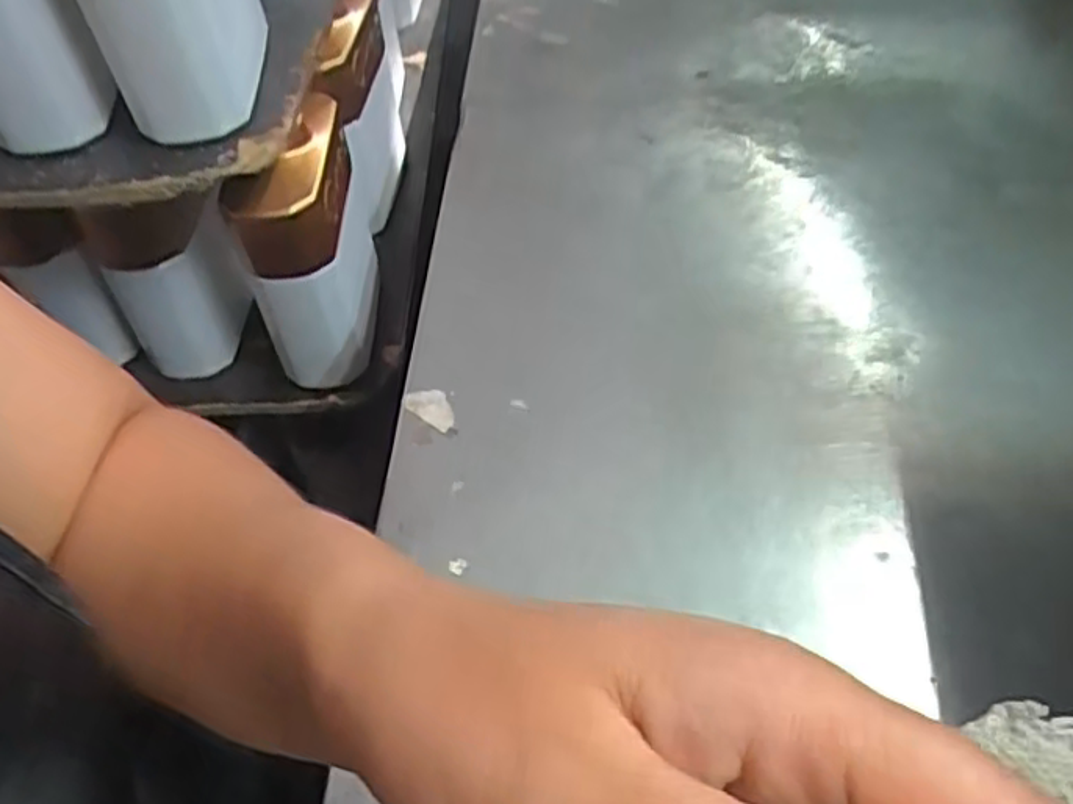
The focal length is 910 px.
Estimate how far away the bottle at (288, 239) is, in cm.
51.4
